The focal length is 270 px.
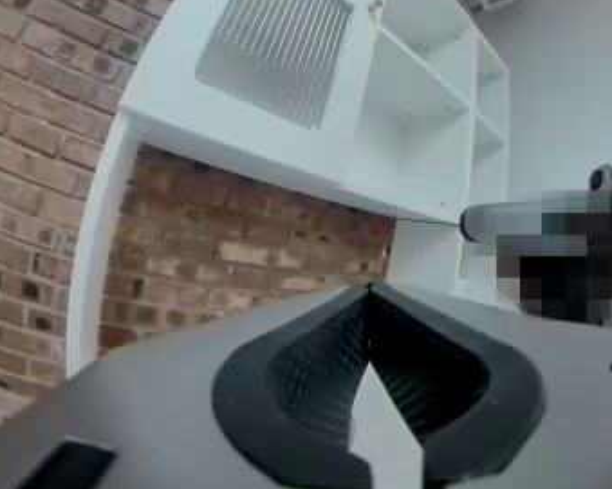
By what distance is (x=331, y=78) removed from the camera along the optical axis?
0.346 meters

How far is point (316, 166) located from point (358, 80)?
16.0cm

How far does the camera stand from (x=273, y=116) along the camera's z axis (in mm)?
320

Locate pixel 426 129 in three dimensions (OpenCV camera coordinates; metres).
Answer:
(0.355, -0.331, 0.698)

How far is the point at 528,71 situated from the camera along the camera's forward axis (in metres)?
0.866

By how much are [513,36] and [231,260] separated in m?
1.706

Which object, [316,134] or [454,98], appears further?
[454,98]

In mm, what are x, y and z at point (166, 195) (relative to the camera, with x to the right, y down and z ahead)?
(-297, -89, 567)

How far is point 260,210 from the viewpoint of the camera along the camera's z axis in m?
0.681

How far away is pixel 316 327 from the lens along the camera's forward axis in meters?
0.088

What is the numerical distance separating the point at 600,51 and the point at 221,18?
5.055 feet

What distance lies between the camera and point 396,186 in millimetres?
788

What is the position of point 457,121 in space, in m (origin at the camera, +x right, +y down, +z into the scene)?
(0.411, -0.319, 0.611)

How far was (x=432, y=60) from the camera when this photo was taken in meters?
0.691

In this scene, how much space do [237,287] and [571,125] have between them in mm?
1401

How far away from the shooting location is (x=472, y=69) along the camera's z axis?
0.574 metres

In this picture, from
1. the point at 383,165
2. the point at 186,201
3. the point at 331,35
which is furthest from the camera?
the point at 383,165

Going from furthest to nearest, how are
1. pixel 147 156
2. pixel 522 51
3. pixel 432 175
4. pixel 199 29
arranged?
pixel 522 51 > pixel 432 175 > pixel 147 156 > pixel 199 29

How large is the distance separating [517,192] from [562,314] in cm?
114.3

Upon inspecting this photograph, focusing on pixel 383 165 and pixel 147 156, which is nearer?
pixel 147 156

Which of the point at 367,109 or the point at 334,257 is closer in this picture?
the point at 367,109

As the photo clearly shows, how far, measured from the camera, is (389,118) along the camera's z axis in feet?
2.404

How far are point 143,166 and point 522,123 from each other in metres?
1.456
